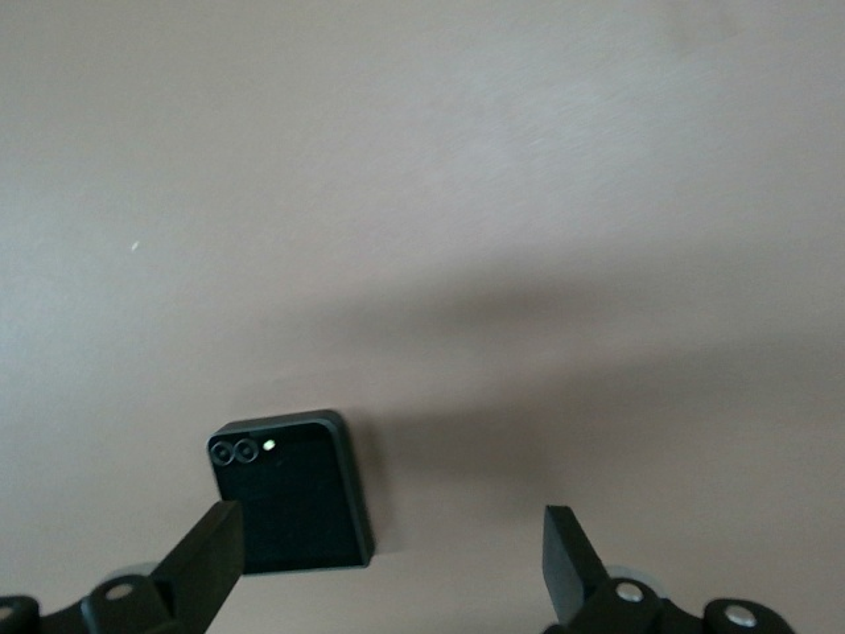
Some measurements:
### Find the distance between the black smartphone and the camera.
About 25.6 cm.

